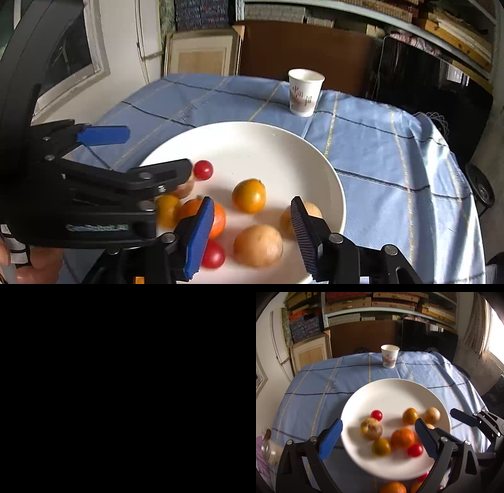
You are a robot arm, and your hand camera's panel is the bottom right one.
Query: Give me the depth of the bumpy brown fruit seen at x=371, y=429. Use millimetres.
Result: 166
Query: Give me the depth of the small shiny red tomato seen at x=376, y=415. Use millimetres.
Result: 203
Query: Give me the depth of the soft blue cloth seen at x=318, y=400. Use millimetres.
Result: 262
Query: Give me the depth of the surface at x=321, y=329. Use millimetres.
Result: 849
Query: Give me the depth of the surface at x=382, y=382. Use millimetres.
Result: 274
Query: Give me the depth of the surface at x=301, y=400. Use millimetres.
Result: 254
